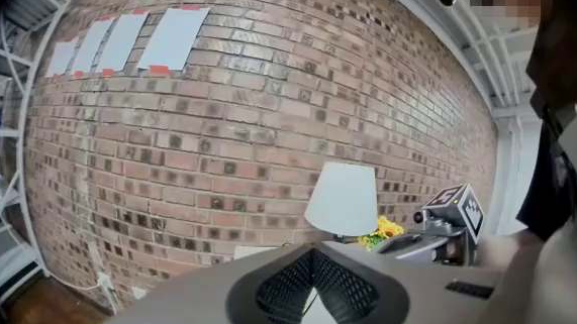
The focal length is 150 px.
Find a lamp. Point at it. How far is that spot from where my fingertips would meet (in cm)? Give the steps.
Where the fingertips would meet: at (318, 235), depth ≈ 11.0 cm
Lamp: at (342, 200), depth ≈ 35.6 cm
Ahead = object depth − fingertip depth = 35.6 − 11.0 = 24.6 cm
Right of the fingertips ≈ 7.4 cm
Down from the fingertips ≈ 3.1 cm
Distance = √(ahead² + right² + down²) = √(24.6² + 7.4² + 3.1²) = 25.9 cm
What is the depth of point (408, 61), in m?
0.691
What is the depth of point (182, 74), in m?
0.384
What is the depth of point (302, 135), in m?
0.538
